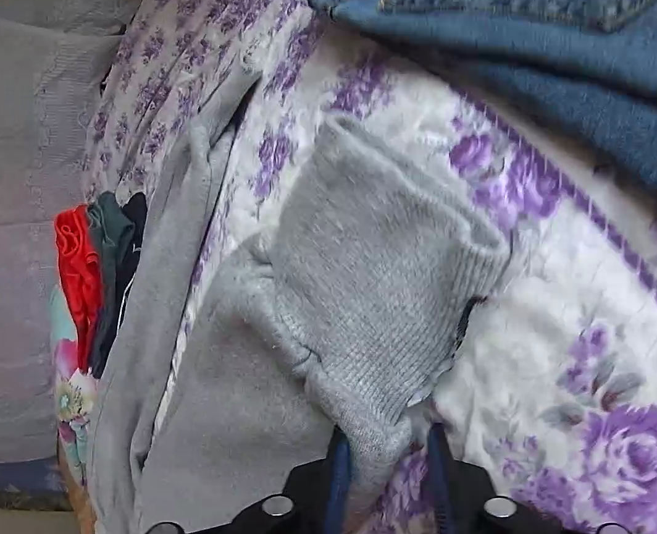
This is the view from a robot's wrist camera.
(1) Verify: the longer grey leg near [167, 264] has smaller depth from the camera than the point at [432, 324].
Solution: No
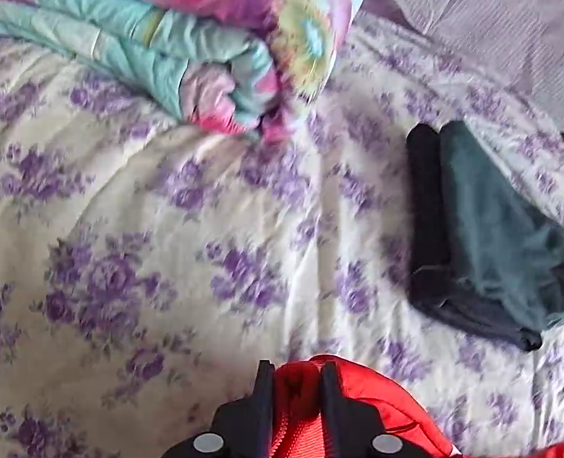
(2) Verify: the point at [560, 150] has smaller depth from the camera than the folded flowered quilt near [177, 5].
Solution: No
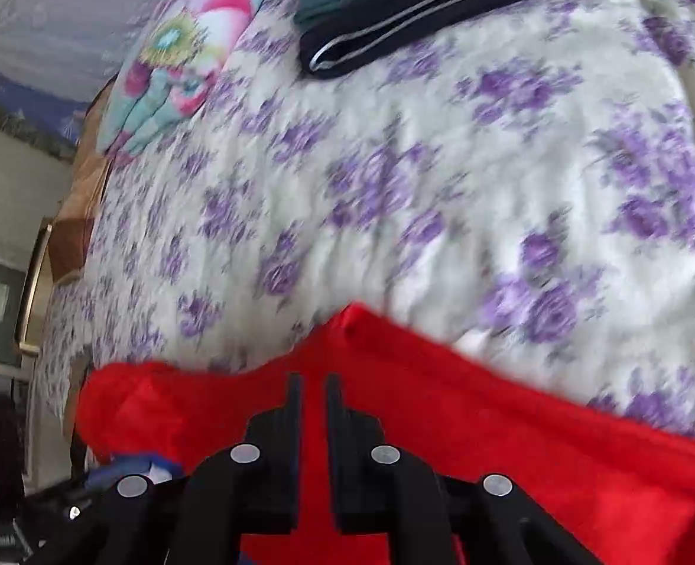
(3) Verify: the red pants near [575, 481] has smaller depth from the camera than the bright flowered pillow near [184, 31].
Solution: Yes
